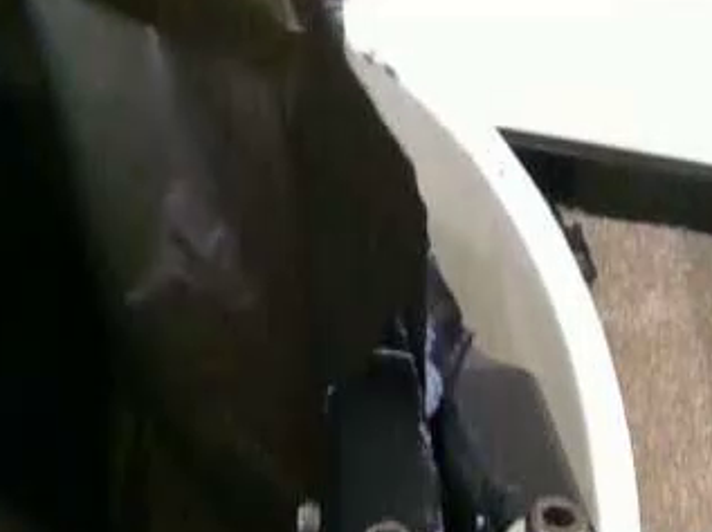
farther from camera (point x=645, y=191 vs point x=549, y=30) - point x=645, y=191
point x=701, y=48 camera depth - 21 in
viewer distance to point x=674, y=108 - 22 in
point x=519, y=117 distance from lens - 23 in
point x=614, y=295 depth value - 24 in
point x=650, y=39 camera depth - 21 in
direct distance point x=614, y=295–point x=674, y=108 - 5 in
